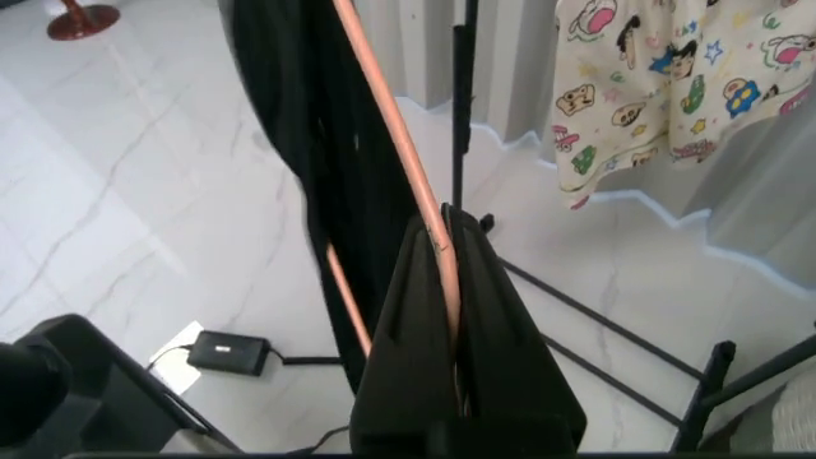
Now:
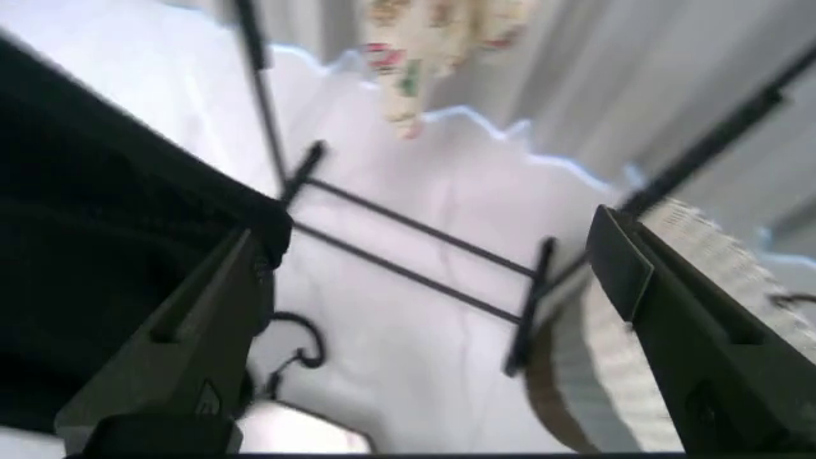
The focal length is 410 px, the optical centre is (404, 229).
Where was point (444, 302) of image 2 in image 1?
[597, 386]
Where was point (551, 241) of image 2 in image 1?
[730, 347]
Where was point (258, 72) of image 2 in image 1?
[461, 155]
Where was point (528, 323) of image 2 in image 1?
[694, 432]
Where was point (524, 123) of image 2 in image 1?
[702, 213]
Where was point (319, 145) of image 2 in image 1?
[489, 217]
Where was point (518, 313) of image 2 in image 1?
[681, 415]
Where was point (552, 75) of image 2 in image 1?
[742, 172]
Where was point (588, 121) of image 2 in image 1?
[786, 222]
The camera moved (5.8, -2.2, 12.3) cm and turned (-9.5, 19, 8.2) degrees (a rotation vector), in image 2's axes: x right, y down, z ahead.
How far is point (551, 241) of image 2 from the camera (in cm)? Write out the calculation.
Same point in image 1: (730, 347)
Lens distortion: small
Without the rotation = (730, 347) rotated by (9.5, -19, -8.2) degrees = (551, 233)
Parallax in y = 233 - 241 = -8 px, too small to triangulate
Depth by eye: about 114.8 cm
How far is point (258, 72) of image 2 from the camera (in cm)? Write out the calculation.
Same point in image 1: (461, 155)
Lens distortion: small
Without the rotation = (461, 155) rotated by (9.5, -19, -8.2) degrees = (306, 82)
Parallax in x = 306 - 258 = 48 px
Pixels from centre = 306 - 404 = -98 px
Depth = (focal length * move right - pixels from centre * move ahead) / parallax = (410 * 5.8 - (-98) * 12.3) / 48 = (2378 - (-1205.4)) / 48 = 3583.4 / 48 = 74.7 cm
